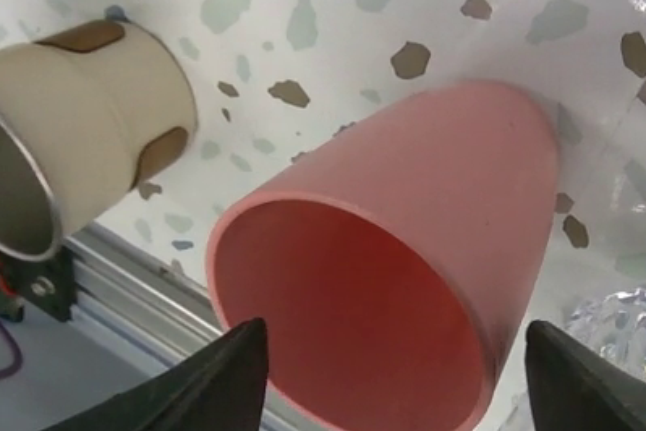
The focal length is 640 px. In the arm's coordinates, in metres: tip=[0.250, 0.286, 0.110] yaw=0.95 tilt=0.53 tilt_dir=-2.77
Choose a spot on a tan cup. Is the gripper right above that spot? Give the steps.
Tan cup: pixel (34, 135)
Where the gripper would land: (524, 166)
Gap right in the picture ≈ -0.148 m
Gap up in the picture ≈ 0.013 m
Picture right, in the arm's axes = (cos(yaw), sin(yaw)) = (cos(0.95), sin(0.95)) = (0.582, 0.813)
Picture up, in the arm's axes = (-sin(yaw), cos(yaw)) = (-0.813, 0.582)
Move = gap right × picture right + gap up × picture up = -0.148 × (0.582, 0.813) + 0.013 × (-0.813, 0.582) = (-0.097, -0.113) m
Target = tip + move = (0.250, 0.286) + (-0.097, -0.113) = (0.153, 0.173) m
Distance to move = √((-0.097)² + (-0.113)²) = 0.149 m
Lined up (within 0.02 m)? 0.149 ≥ 0.02, so no
